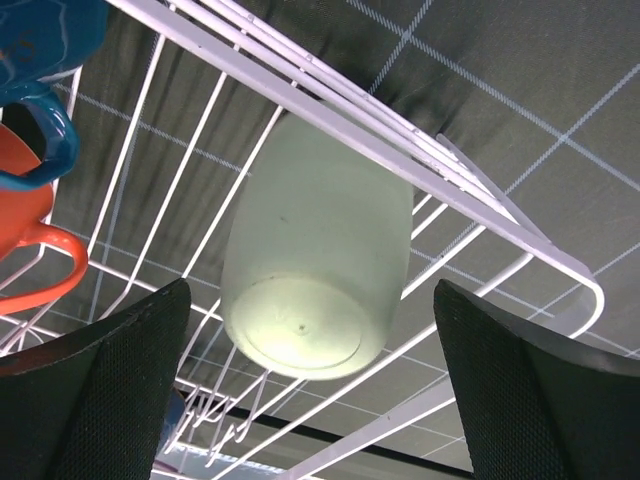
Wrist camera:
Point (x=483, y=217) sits 106 mm from the camera.
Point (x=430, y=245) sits 269 mm from the camera.
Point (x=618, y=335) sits 321 mm from the camera.
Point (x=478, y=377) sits 111 mm from the camera.
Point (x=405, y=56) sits 191 mm from the camera.
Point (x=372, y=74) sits 197 mm from the camera.
